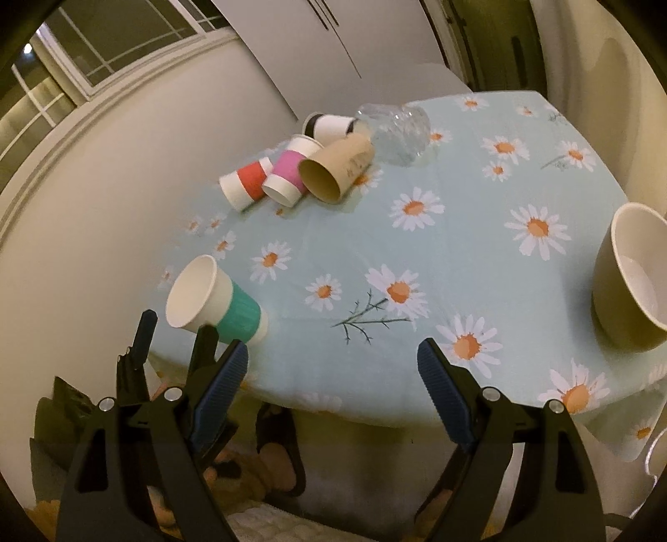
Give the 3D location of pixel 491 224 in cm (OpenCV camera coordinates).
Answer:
(15.0, -4.9, 20.2)

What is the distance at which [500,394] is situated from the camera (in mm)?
68

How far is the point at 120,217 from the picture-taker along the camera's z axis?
595 millimetres

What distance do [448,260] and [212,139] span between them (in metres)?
1.118

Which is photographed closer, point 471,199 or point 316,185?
point 471,199

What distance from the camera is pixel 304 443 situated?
1.851 ft

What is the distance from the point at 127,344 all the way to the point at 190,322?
0.689 meters

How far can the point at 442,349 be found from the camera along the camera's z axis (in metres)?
0.173

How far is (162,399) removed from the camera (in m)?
0.065

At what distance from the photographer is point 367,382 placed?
0.611 feet

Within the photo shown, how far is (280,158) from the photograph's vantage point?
0.334 metres

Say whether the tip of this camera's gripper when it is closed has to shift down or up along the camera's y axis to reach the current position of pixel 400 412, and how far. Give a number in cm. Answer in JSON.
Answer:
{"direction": "down", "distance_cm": 6.3}

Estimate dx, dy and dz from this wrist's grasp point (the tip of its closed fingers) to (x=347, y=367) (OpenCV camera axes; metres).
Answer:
(0.012, 0.038, 0.071)

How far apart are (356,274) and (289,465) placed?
0.545m

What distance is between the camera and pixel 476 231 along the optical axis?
0.207 meters

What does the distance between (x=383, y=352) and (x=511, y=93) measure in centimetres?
49.8

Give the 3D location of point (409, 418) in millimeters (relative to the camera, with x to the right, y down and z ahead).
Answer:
(58, 103, 161)

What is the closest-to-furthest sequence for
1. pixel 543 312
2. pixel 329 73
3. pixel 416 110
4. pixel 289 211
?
pixel 543 312 < pixel 416 110 < pixel 289 211 < pixel 329 73

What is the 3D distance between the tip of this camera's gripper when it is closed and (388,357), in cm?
7.9

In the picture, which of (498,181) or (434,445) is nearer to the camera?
(498,181)

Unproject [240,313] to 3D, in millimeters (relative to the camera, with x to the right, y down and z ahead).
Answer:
(-82, 34, 224)

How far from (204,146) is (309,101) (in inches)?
31.65

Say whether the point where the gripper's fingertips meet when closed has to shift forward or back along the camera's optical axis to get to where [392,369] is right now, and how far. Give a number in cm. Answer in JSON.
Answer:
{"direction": "forward", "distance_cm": 5.4}

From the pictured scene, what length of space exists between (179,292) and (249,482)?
1.350 ft

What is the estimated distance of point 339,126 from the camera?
0.328m

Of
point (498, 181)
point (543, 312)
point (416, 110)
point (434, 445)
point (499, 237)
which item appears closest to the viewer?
point (543, 312)

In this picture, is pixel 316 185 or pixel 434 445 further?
pixel 434 445
